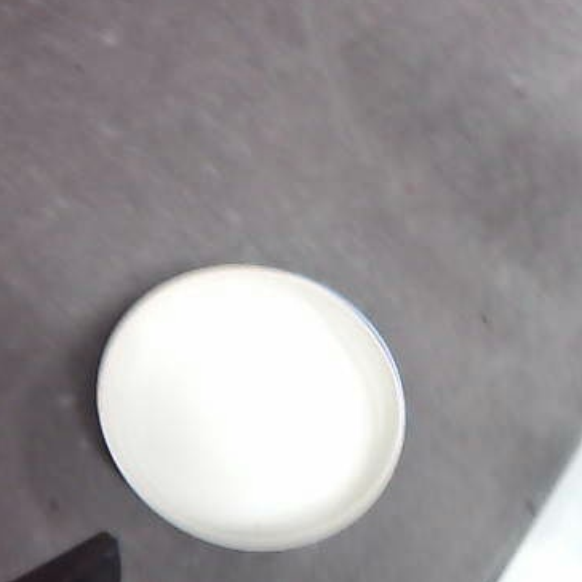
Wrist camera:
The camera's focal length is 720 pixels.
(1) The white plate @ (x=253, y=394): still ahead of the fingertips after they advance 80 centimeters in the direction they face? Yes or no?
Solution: No
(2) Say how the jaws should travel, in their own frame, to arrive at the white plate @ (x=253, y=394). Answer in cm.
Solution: left by 9.7, down by 11.8, forward by 36.3
